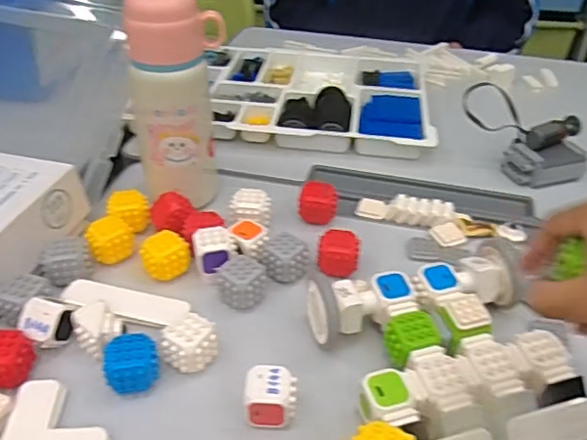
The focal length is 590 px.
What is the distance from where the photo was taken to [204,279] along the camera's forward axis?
20.10 inches

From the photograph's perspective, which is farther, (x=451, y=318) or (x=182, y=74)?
(x=182, y=74)

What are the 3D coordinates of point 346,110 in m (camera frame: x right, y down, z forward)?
(0.066, -0.137, 0.732)

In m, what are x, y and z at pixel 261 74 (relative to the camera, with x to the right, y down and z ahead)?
(-0.045, -0.206, 0.836)

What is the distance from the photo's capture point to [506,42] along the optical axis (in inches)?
48.91

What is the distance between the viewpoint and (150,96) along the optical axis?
518mm

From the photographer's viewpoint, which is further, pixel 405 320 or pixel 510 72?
pixel 510 72

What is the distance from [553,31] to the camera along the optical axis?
217.7cm

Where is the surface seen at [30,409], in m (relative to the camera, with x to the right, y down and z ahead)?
(-0.178, 0.128, 0.399)

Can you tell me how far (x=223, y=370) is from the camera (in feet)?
1.457

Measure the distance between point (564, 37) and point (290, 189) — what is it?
75.89 inches

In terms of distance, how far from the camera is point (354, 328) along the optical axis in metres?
0.446

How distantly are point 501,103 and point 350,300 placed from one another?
355 millimetres

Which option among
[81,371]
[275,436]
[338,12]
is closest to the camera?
[275,436]

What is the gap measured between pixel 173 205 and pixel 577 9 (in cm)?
203.7

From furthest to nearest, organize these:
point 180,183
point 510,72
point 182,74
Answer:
point 510,72 > point 180,183 > point 182,74

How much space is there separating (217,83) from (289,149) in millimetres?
152

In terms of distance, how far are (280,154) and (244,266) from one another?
25.0 centimetres

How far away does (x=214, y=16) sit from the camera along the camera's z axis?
20.29 inches

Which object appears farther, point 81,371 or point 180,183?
point 180,183

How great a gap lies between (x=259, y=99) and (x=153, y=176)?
9.93 inches

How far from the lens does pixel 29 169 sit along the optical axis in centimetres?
53.0

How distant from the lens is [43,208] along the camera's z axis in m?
0.508
